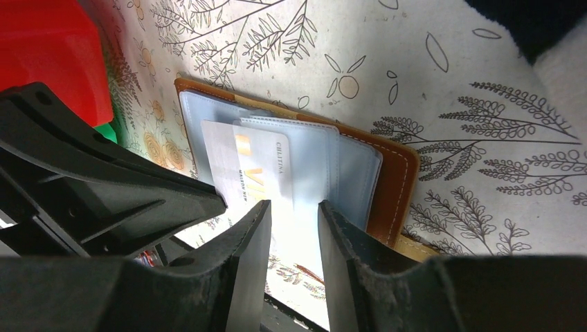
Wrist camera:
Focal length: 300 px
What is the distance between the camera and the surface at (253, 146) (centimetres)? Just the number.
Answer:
15.7
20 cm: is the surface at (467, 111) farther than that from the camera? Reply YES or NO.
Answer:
NO.
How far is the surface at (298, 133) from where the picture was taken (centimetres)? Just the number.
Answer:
13.8
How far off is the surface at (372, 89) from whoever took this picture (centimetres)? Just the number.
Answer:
11.2
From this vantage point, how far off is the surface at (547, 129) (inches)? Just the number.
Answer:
3.2
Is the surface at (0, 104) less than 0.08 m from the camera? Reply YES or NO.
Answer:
NO.
